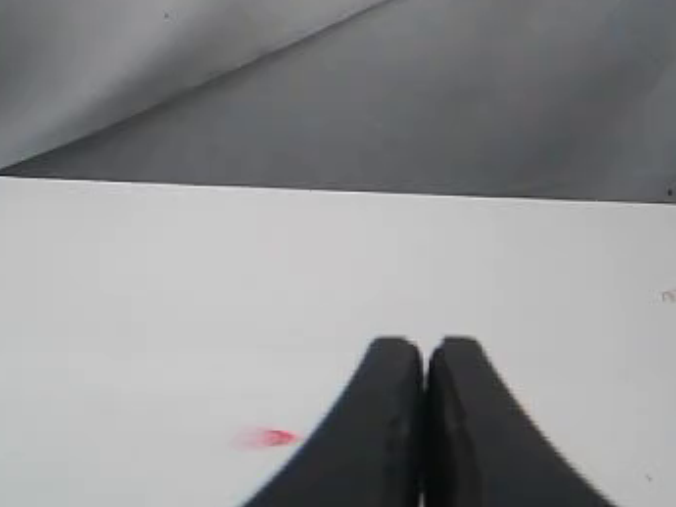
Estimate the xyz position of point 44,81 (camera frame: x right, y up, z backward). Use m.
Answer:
(-0.312, 0.185, -1.052)

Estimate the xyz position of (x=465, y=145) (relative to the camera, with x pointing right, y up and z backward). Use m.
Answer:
(0.136, 0.115, -1.023)

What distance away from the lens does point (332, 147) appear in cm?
105.0

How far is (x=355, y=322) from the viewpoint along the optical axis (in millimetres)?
573

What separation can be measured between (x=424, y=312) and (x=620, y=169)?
0.511 meters

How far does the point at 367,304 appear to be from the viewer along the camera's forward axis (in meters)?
0.591

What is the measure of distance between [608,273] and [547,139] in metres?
0.421

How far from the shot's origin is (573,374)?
0.512m

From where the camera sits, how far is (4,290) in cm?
63.3

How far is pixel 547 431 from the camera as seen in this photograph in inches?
18.61

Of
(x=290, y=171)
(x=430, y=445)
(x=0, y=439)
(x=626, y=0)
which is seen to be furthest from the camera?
(x=290, y=171)

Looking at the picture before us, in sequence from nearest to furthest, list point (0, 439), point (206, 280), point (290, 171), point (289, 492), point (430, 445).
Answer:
point (289, 492), point (430, 445), point (0, 439), point (206, 280), point (290, 171)

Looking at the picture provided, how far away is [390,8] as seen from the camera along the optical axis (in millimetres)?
961

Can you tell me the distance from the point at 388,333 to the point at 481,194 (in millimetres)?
517

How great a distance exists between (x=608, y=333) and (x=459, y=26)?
1.632 ft

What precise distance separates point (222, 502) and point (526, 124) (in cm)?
65.7

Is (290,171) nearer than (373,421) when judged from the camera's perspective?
No

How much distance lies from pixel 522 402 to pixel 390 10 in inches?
22.40

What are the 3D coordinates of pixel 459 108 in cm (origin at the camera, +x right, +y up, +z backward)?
(12.8, 15.3, -100.3)

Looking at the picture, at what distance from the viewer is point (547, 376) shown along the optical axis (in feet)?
1.679

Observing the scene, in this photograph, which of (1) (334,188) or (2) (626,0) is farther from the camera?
(1) (334,188)

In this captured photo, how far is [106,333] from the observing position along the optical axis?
22.81 inches
